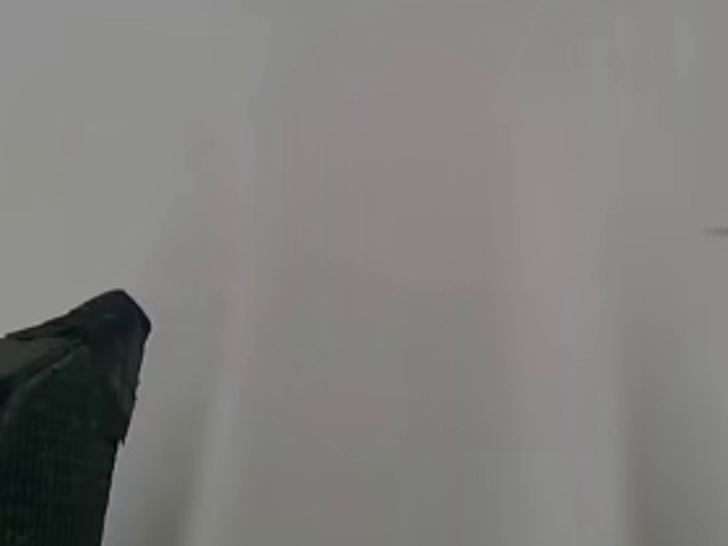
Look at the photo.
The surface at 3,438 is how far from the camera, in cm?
7.3 centimetres

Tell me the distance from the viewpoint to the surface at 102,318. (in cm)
9.7 centimetres

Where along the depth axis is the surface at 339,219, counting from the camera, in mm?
205 millimetres

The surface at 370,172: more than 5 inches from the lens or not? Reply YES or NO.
YES

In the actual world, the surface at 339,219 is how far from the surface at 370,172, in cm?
1.3 centimetres

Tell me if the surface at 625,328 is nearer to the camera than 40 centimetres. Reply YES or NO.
YES

